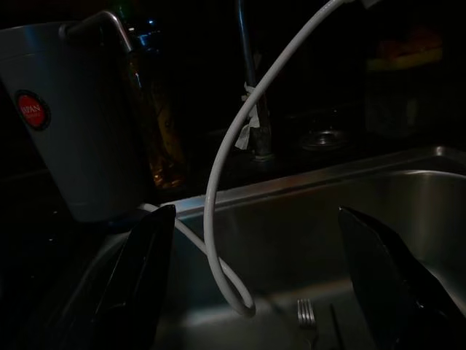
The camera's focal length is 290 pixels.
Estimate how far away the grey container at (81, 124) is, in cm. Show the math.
Physical size ≈ 24.4 cm
Opposite edges: (29, 26), (127, 211)
Apparent size = sqrt((127 - 29)^2 + (211 - 26)^2) = 209 px
Depth = focal length * physical size / apparent size = 290 * 24.4 / 209 = 33.9 cm
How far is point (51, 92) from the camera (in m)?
0.33
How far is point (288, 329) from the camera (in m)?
0.46
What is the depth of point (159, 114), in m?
0.43
